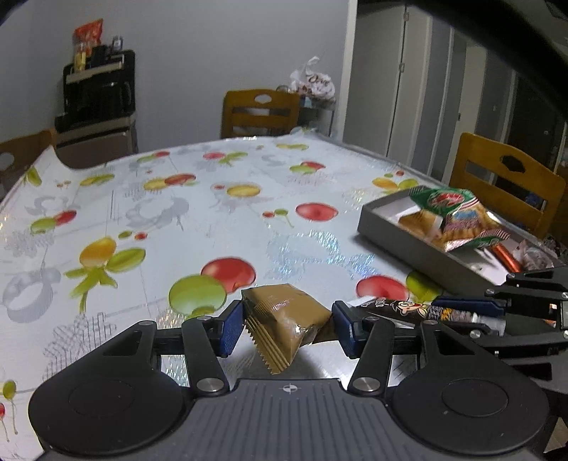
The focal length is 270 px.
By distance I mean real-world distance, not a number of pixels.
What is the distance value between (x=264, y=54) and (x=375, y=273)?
4.980 ft

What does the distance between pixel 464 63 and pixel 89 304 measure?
3883 millimetres

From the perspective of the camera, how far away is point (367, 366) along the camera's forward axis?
0.228 ft

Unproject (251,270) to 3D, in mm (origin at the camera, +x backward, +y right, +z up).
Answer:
(-263, -40, -28)

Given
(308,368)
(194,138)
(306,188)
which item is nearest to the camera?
(308,368)

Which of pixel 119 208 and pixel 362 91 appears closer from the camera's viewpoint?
pixel 119 208

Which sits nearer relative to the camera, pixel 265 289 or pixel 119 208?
pixel 265 289

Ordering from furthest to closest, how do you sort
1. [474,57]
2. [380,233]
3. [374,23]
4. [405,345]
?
[474,57] → [374,23] → [380,233] → [405,345]

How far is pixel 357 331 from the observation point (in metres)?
0.109

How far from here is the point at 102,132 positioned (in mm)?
834

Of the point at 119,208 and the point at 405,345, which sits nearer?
the point at 405,345

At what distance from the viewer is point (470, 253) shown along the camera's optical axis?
31.2cm

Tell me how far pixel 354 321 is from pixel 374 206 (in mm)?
242

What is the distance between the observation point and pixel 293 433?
4.3 cm

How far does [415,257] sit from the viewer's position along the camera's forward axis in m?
0.270

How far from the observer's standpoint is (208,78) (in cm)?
121.3

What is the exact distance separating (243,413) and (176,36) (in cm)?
158.3

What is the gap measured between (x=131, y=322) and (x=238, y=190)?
285 millimetres

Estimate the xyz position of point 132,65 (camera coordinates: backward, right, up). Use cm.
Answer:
(-93.2, -80.1, 89.5)

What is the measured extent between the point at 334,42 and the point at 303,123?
652 millimetres

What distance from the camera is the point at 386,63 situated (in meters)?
2.051

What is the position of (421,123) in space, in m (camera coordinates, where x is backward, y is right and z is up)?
(-2.113, 1.233, 1.128)

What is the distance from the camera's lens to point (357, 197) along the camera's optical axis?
0.436 meters
